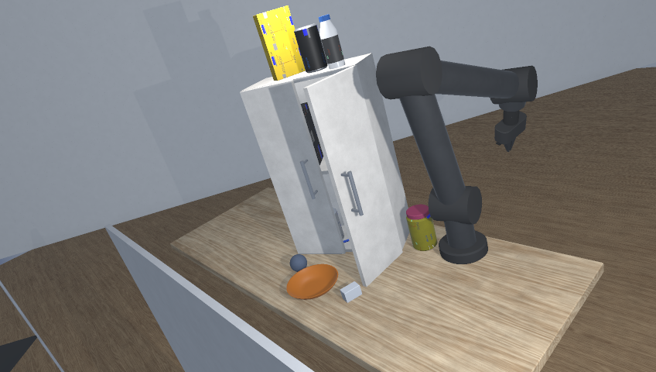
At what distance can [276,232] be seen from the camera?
1.677 meters

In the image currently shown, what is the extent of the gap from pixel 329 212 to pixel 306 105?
34.4 centimetres

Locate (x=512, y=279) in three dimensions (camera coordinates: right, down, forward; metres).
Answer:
(0.467, 0.236, 1.070)

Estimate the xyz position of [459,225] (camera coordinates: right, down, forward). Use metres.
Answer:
(0.360, 0.107, 1.154)

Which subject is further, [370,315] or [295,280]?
[295,280]

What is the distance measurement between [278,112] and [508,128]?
2.441 ft

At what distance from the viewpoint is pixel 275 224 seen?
68.98 inches

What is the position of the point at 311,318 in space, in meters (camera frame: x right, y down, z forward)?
(-0.045, 0.361, 1.149)

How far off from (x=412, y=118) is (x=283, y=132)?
1.410 ft

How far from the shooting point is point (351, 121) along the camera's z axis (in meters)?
1.096

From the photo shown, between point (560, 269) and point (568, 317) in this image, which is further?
point (560, 269)

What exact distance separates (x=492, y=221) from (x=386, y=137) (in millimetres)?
1626

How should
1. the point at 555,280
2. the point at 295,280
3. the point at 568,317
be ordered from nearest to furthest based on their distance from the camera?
the point at 568,317 → the point at 555,280 → the point at 295,280

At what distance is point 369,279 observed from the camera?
3.961 feet

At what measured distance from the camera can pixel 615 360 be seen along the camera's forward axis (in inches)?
61.73

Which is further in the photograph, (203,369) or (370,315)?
(203,369)

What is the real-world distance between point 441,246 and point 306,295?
417 millimetres

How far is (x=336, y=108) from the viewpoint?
1.054m

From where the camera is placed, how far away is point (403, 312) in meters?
1.071

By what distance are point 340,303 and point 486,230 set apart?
5.417 feet

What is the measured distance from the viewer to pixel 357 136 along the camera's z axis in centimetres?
111.6

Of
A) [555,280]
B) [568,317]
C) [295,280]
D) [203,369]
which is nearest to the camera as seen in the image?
[568,317]

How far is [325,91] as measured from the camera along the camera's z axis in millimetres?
1024
